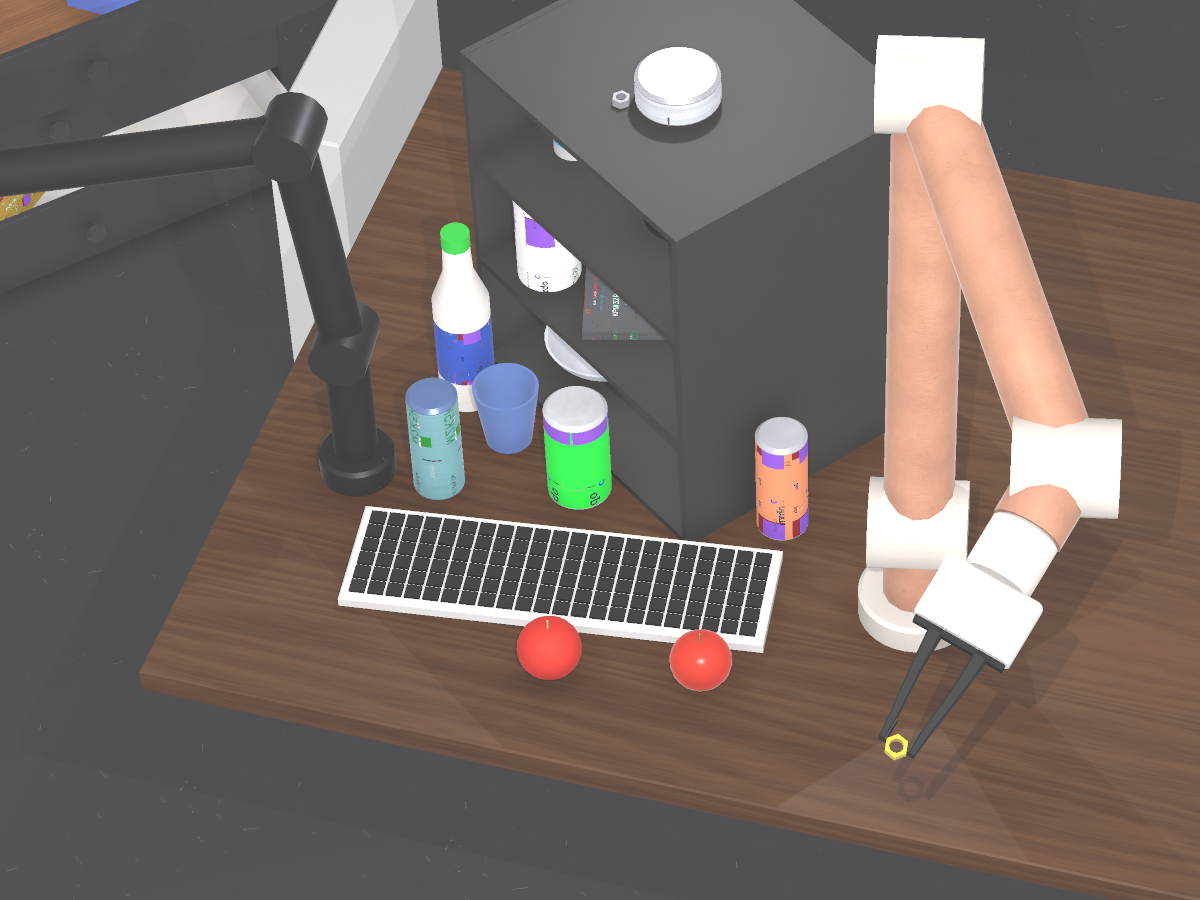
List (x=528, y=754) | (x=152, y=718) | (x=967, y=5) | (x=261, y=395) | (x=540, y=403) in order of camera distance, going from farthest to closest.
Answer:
(x=967, y=5) > (x=261, y=395) > (x=152, y=718) > (x=540, y=403) > (x=528, y=754)

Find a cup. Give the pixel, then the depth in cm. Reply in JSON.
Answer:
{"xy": [506, 405], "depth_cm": 472.2}

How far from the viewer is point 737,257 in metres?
4.370

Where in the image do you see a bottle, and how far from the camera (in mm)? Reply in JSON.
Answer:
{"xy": [461, 316], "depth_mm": 4650}

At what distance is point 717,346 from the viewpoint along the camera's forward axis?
14.550ft

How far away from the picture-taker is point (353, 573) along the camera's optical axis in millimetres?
4574

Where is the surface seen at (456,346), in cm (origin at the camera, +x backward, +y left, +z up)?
(-468.1, 14.9, 10.7)

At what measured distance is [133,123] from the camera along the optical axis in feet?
20.695

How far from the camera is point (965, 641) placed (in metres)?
4.015

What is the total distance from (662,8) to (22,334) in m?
1.911

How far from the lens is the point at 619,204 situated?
454.1 cm

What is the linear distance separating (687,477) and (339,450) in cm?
37.5

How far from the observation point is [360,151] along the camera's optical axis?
586.5cm

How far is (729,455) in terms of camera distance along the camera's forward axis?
455.6 centimetres

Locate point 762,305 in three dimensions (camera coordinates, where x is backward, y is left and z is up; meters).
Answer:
(-4.441, -0.160, 0.142)

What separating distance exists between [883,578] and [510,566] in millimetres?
382

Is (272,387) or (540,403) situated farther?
(272,387)

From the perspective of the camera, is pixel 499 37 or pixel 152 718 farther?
pixel 152 718

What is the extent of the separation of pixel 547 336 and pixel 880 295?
1.311ft
